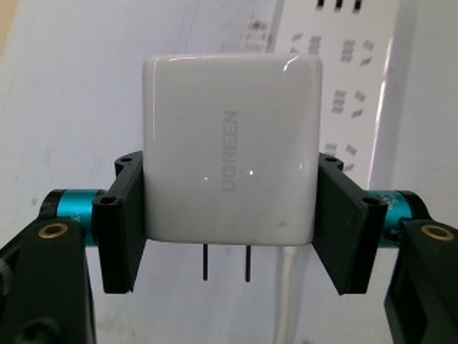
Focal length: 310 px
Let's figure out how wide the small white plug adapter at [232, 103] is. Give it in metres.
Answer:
Approx. 0.048 metres
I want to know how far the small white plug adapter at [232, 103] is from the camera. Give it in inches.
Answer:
Approx. 3.3 inches
